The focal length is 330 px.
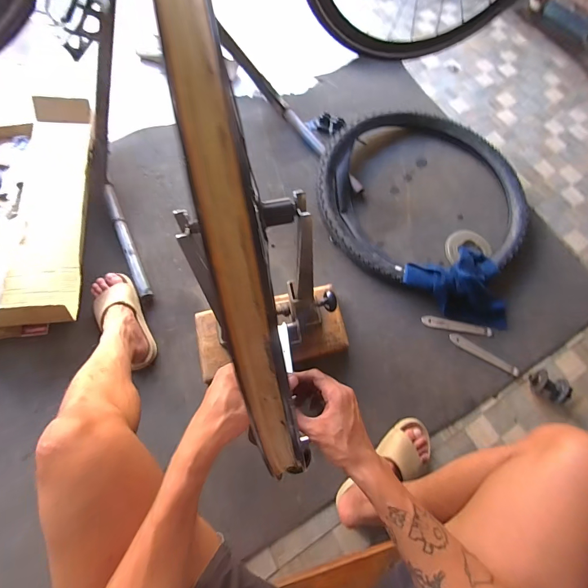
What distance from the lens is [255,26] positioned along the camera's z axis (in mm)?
1473

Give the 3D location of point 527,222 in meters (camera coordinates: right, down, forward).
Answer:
(0.745, -0.226, 0.997)

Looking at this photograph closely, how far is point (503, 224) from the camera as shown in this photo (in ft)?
3.42

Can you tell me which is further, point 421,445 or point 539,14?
point 539,14

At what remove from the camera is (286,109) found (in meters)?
1.21

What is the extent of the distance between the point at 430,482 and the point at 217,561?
1.142 feet

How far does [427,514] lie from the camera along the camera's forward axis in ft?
1.32

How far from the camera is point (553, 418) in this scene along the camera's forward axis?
0.83 meters

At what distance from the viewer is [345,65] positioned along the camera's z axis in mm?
1346

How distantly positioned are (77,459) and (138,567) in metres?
0.13

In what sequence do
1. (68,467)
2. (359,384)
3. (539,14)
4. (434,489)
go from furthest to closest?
(539,14), (359,384), (434,489), (68,467)

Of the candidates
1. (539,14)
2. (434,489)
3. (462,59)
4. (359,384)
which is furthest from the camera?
(539,14)

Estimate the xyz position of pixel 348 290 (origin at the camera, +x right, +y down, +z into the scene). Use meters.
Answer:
(0.160, -0.013, 0.955)

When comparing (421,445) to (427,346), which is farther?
(427,346)

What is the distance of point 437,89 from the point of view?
4.161 ft

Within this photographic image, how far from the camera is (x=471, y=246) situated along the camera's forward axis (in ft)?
3.29

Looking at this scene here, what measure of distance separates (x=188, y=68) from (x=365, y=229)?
960mm

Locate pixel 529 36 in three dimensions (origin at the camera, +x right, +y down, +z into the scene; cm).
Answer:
(117.8, -128.9, 153.5)

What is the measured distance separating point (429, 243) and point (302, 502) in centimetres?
80.3

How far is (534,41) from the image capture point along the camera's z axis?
1.52 metres

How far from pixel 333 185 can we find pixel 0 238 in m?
1.01

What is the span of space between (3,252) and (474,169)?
4.981 feet

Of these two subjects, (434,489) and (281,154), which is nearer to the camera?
(434,489)
